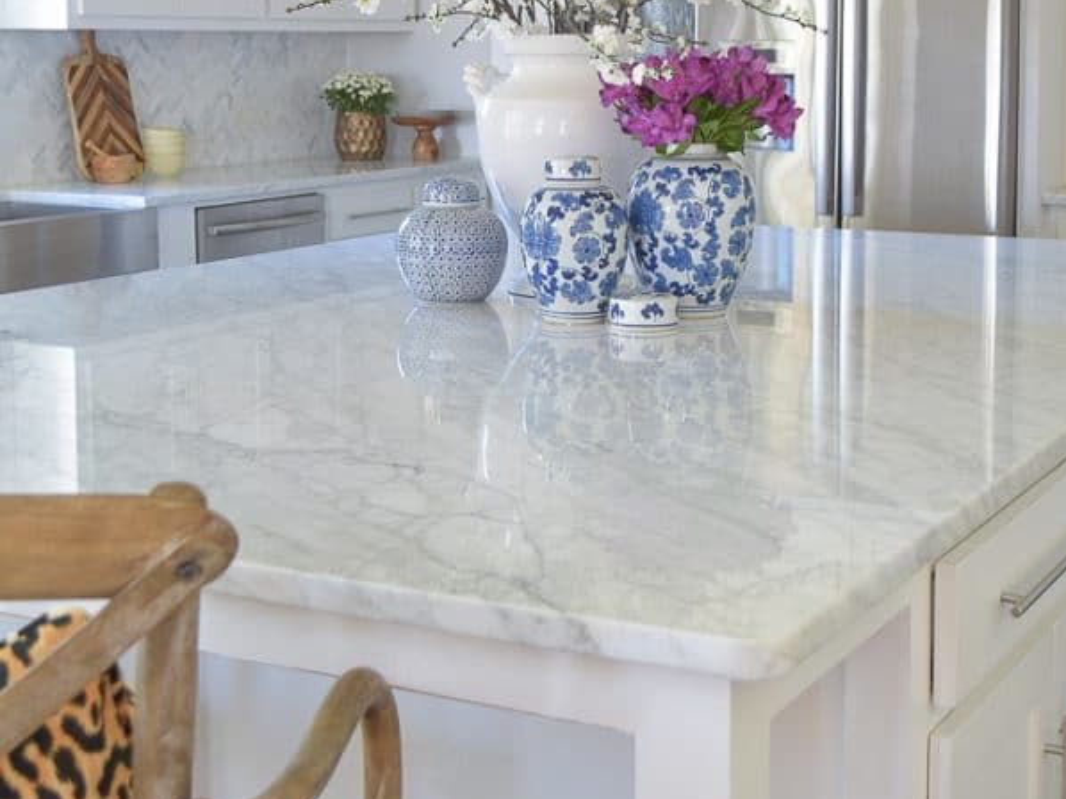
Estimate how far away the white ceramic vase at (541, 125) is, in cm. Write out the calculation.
Endpoints: (549, 34), (618, 192)
Actual size ≈ 23.9 cm
Size in pixels = √((618 - 549)² + (192 - 34)²) = 172 px
Focal length ≈ 1760 px
Depth = focal length · actual size / size in pixels = 1760 · 23.9 / 172 = 244.6 cm
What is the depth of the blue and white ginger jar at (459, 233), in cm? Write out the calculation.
Endpoints: (451, 177), (451, 305)
Actual size ≈ 17.7 cm
Size in pixels = 305 - 177 = 128 px
Depth = focal length · actual size / size in pixels = 1760 · 17.7 / 128 = 243.4 cm
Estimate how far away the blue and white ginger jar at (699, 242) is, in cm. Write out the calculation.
Endpoints: (694, 150), (693, 314)
Actual size ≈ 21.2 cm
Size in pixels = √((694 - 693)² + (314 - 150)²) = 164 px
Depth = focal length · actual size / size in pixels = 1760 · 21.2 / 164 = 227.5 cm
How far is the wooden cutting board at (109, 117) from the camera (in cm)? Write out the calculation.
Endpoints: (90, 32), (114, 186)
Actual size ≈ 40.1 cm
Size in pixels = √((114 - 90)² + (186 - 32)²) = 156 px
Depth = focal length · actual size / size in pixels = 1760 · 40.1 / 156 = 452.4 cm
